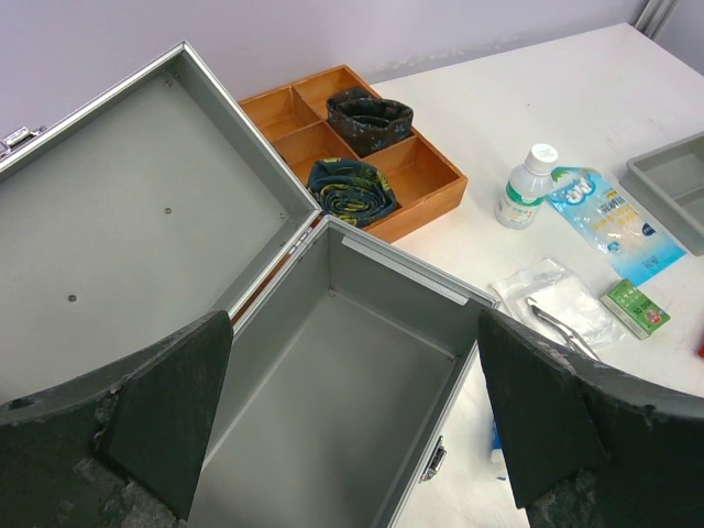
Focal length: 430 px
To close the gap between the blue packet seen at (639,252) and the white bottle seen at (529,184) by moving only the white bottle seen at (529,184), which way should the arm slide it in the image, left or right? Right
If this photo were flipped left-to-right, would the white bottle seen at (529,184) be to the left or right of the blue packet seen at (639,252)? Right
